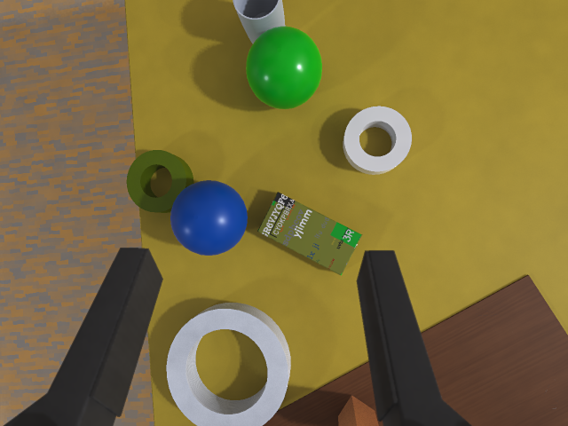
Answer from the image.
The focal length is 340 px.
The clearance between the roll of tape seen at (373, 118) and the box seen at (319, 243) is 0.053 metres.
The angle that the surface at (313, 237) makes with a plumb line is 90 deg.
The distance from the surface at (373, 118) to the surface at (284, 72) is 0.090 metres.
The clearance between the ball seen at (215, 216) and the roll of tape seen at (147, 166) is 0.008 metres.
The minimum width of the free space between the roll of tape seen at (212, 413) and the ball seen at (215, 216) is 0.050 metres.
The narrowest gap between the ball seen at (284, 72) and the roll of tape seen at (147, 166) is 0.094 metres.
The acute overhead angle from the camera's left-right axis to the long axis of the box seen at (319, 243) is 27 deg.
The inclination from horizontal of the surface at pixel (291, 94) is 64 deg.
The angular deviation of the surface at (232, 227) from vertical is 35 deg.
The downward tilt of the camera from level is 83 deg.
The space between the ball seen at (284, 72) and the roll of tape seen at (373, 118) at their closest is 0.040 metres.
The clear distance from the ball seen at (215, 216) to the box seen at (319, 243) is 0.011 metres.
